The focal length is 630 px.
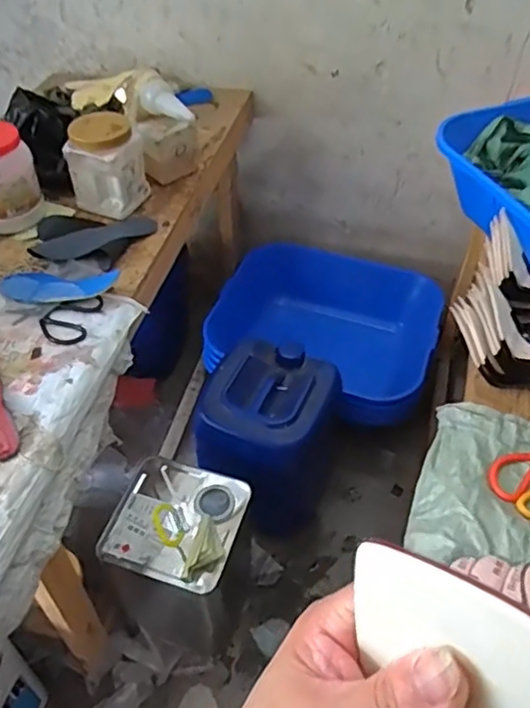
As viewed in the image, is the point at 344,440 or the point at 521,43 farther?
the point at 344,440

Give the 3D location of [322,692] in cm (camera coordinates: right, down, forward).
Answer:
(2.0, 11.7, 21.9)

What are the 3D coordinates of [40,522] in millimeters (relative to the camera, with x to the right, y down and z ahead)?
(-312, 234, 869)

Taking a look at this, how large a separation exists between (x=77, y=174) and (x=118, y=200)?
0.098m

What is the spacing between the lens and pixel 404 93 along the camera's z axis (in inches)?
65.44

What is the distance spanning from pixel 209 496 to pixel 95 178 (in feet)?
2.272

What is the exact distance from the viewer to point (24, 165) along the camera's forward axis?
1.245m

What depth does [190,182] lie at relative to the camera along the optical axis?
1.438 meters

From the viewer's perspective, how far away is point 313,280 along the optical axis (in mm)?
2039

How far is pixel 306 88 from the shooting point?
168.3 centimetres

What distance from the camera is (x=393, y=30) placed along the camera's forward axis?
1.539m

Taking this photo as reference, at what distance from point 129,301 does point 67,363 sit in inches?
7.02

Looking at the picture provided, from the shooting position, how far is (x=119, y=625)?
136.0cm

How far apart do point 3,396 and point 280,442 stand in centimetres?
58.8

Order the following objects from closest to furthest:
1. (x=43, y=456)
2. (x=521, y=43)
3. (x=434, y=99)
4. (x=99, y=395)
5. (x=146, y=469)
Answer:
(x=43, y=456) < (x=99, y=395) < (x=146, y=469) < (x=521, y=43) < (x=434, y=99)

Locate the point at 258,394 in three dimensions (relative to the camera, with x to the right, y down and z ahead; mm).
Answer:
(-16, 91, 1423)

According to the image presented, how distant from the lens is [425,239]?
193.9 cm

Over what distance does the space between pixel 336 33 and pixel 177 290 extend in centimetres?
82.3

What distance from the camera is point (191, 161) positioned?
56.44 inches

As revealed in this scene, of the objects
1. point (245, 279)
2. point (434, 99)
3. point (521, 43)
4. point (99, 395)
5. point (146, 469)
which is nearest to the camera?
point (99, 395)

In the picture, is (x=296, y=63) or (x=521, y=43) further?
(x=296, y=63)

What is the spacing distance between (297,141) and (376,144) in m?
0.224

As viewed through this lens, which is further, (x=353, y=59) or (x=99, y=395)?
(x=353, y=59)
